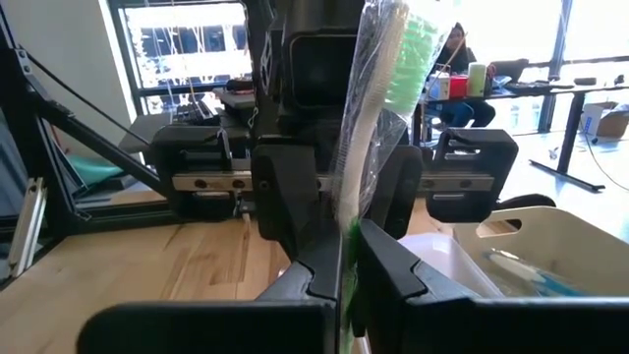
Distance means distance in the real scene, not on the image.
**What distance is there between the spot at pixel (x=308, y=287) and the spot at pixel (x=245, y=285)? A rough figure will do. Write numbers in words.**
thirty-six centimetres

**By what amount is the spot at pixel (x=69, y=22) deeper than the spot at pixel (x=490, y=76)? A rough figure will do. Write numbers in words.**
fifty centimetres

**Which is the more distant of the spot at pixel (x=122, y=233) and the spot at pixel (x=245, y=285)?**
the spot at pixel (x=122, y=233)

**Am I right that the spot at pixel (x=210, y=223) is closer to the camera than the spot at pixel (x=308, y=287), or not? Reply YES or NO.**
NO

**At what distance from the camera does the spot at pixel (x=245, y=282) appear? A rough figure will do. Write numbers in words.**
forty centimetres

**Estimate the real-world distance between the spot at pixel (x=490, y=76) and the spot at pixel (x=245, y=282). A rough figure will do. Write numbers in words.**
two hundred thirty-eight centimetres

**Determine the distance from the spot at pixel (x=69, y=22) to the spot at pixel (x=122, y=233). A rough figure will do. Write numbers in words.**
three hundred nineteen centimetres

